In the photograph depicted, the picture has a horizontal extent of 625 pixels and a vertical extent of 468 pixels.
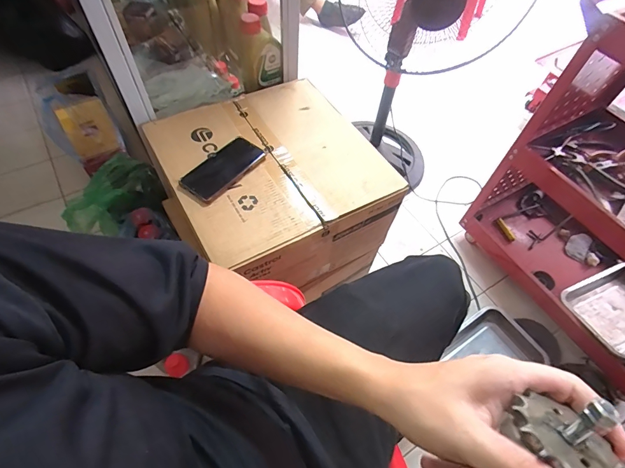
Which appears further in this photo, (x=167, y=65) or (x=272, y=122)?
(x=167, y=65)

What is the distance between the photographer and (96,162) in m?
1.140

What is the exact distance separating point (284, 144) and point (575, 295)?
0.955 meters

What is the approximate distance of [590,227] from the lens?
1.149 meters

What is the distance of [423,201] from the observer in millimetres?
1335

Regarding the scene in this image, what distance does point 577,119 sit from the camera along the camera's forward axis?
99.2 cm

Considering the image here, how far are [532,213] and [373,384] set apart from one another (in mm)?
1241

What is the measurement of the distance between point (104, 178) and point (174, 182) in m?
0.497

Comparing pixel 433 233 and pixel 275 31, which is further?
pixel 433 233

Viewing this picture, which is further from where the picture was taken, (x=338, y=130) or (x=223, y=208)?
(x=338, y=130)

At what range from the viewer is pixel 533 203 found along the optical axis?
1258 millimetres

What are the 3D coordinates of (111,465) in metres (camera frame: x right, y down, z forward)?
(-0.095, 0.109, 0.167)

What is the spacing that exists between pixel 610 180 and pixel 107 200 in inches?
50.92

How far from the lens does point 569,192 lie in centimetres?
120.1

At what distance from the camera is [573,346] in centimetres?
104.2

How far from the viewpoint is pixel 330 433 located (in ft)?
1.254

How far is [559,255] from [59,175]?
6.042ft

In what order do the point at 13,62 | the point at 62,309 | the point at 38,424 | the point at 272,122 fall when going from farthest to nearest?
the point at 13,62
the point at 272,122
the point at 62,309
the point at 38,424

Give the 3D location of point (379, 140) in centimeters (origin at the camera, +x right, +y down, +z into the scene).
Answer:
(25.3, -35.1, 133.4)

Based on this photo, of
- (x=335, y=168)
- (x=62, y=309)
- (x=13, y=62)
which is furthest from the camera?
(x=13, y=62)

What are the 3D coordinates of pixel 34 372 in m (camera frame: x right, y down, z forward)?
(-0.131, 0.065, 0.167)

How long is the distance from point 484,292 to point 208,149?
93.1 centimetres

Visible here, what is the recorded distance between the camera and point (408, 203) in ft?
4.393
